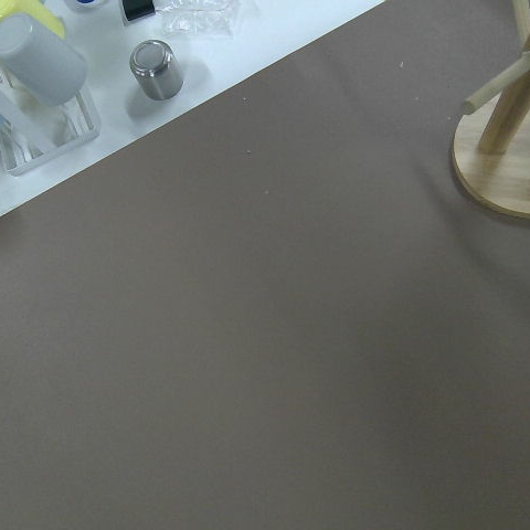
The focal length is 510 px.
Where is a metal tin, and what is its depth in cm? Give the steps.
Location: (155, 66)
Edge pixels: (137, 79), (175, 60)
Apparent span = √((175 − 137)² + (79 − 60)²) = 42 px
Actual span ≈ 5.3 cm
Depth = focal length × actual span / apparent span = 510 × 5.3 / 42 = 64.4 cm
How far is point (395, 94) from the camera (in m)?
0.508
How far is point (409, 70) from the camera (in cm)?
51.4
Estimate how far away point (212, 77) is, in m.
0.669
